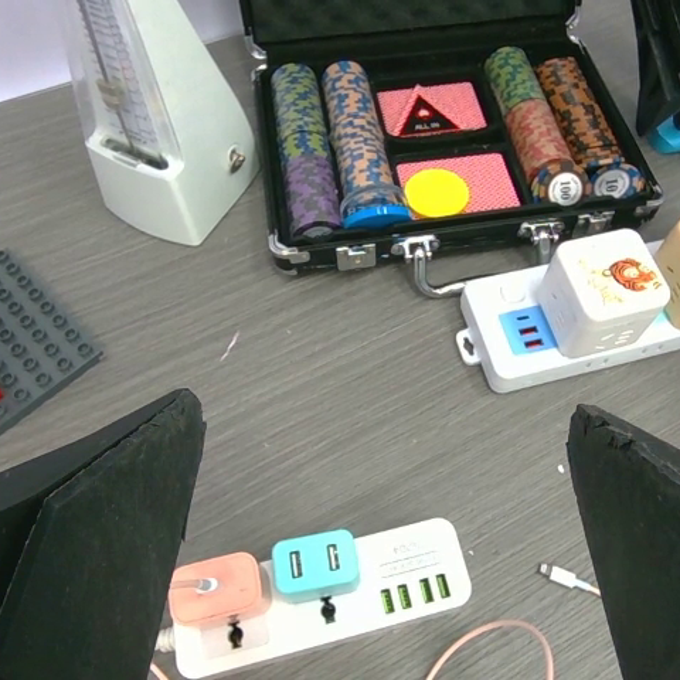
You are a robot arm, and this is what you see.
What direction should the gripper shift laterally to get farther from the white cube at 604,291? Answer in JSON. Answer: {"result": "left"}
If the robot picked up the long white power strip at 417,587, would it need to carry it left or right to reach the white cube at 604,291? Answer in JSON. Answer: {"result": "right"}
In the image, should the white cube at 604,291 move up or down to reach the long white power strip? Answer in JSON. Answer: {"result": "down"}
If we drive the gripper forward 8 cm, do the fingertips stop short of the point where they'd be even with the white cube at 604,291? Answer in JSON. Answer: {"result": true}
